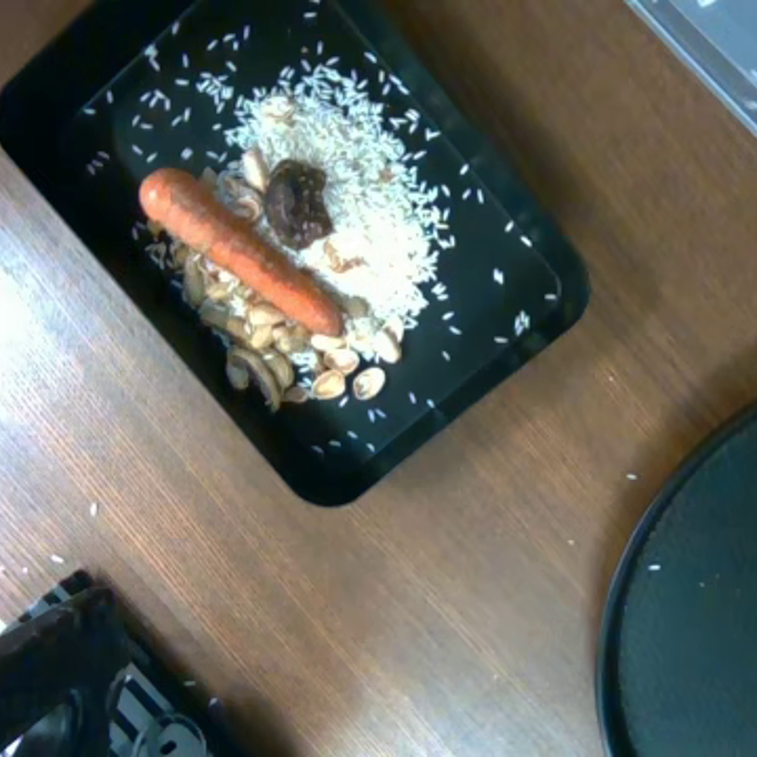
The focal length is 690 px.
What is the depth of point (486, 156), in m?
0.352
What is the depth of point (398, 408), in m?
0.381
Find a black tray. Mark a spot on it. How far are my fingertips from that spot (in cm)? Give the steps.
Where the fingertips would meet: at (456, 621), depth ≈ 9.5 cm
Black tray: at (66, 108), depth ≈ 36.4 cm
Forward = object depth - fingertip depth = 36.4 - 9.5 = 26.9 cm
Right of the fingertips ≈ -21.2 cm
Down from the fingertips ≈ -18.0 cm
Distance = sqrt(forward^2 + right^2 + down^2) = sqrt(26.9^2 + (-21.2)^2 + (-18.0)^2) = 38.7 cm
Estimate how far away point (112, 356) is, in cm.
38.5
